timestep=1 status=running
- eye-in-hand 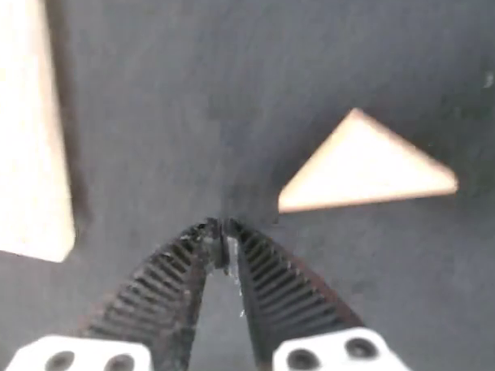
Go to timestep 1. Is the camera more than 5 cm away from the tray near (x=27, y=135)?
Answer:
yes
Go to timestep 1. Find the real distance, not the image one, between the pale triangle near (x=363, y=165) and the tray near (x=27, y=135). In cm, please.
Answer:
10.0 cm
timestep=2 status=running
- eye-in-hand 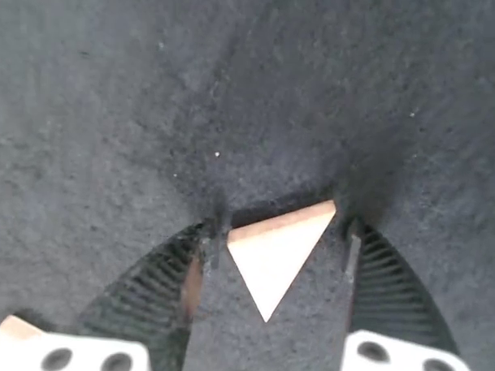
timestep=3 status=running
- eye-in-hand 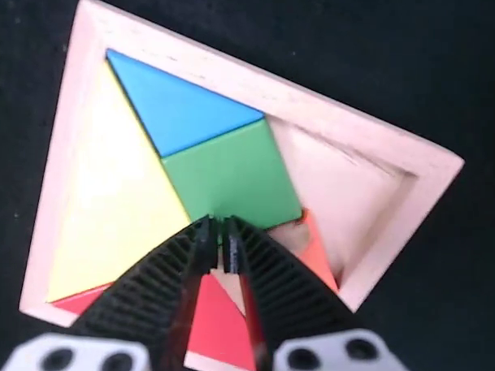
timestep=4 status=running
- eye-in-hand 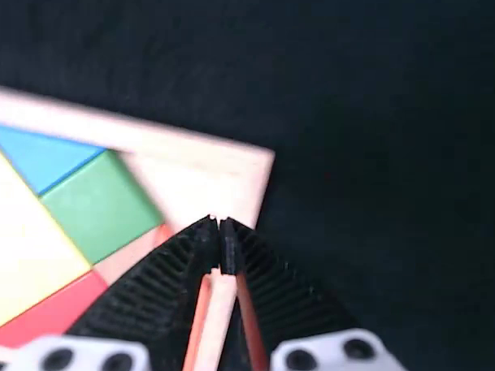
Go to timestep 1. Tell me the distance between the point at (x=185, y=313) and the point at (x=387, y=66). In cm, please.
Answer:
8.0 cm
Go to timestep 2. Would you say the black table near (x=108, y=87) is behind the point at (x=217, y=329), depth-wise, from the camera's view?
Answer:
no
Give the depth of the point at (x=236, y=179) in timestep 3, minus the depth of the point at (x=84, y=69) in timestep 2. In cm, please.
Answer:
2.4 cm
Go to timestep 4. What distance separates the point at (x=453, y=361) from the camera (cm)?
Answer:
17.5 cm
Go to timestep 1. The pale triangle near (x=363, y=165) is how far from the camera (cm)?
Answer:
10.9 cm
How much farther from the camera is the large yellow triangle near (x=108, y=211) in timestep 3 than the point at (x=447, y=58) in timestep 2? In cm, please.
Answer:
4.0 cm
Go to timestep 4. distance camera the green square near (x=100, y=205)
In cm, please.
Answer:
15.3 cm
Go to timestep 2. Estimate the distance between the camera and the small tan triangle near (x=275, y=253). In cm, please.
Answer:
11.3 cm
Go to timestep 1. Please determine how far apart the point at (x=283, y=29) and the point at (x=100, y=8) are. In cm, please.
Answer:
4.6 cm
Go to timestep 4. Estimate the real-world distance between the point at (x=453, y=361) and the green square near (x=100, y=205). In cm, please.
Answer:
17.5 cm
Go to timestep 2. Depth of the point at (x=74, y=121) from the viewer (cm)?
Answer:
10.8 cm
